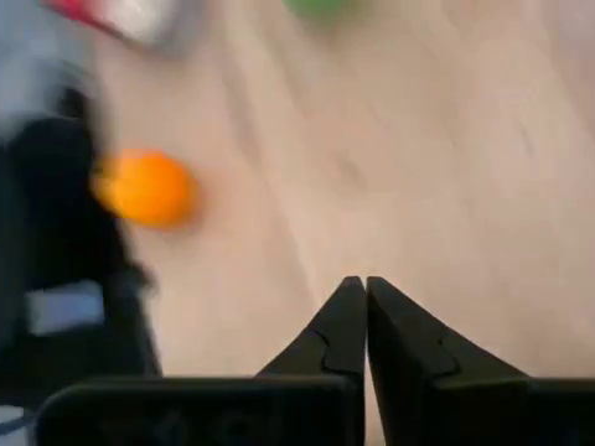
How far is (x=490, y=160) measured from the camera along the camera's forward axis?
0.287m

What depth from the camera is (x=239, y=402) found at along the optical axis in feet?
0.112

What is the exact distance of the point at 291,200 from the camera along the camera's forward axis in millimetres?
361

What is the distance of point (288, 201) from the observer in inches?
14.28

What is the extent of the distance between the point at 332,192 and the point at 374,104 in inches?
3.22

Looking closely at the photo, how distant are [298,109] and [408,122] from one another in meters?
0.103

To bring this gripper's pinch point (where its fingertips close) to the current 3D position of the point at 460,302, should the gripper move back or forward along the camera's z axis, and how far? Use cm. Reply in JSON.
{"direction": "forward", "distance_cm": 18.1}

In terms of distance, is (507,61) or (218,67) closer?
(507,61)

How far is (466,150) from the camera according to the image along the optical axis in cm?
29.5

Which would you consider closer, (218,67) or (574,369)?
(574,369)

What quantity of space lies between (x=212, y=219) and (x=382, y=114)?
191mm

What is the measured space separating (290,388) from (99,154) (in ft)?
1.709

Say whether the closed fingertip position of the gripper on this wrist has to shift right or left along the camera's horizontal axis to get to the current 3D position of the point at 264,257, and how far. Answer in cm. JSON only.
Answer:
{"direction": "left", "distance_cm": 4.7}

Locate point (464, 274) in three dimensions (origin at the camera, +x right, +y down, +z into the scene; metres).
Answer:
(0.125, 0.038, 0.289)

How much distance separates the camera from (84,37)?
20.11 inches

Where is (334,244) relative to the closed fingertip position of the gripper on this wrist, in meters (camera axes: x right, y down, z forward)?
(0.014, 0.000, 0.231)

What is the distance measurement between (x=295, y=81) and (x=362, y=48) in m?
0.067

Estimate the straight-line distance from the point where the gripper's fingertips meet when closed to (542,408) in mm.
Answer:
76

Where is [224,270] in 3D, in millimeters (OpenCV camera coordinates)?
(-69, 46, 389)

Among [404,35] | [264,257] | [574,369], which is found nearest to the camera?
[574,369]

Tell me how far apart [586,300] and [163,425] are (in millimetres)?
300

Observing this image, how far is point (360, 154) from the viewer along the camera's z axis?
13.15 inches

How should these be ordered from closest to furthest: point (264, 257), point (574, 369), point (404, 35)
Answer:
1. point (574, 369)
2. point (404, 35)
3. point (264, 257)

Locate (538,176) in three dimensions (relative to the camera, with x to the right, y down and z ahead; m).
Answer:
(0.171, -0.033, 0.271)

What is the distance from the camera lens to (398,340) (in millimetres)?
69

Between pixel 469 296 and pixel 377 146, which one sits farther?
pixel 377 146

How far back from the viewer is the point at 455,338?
0.218 ft
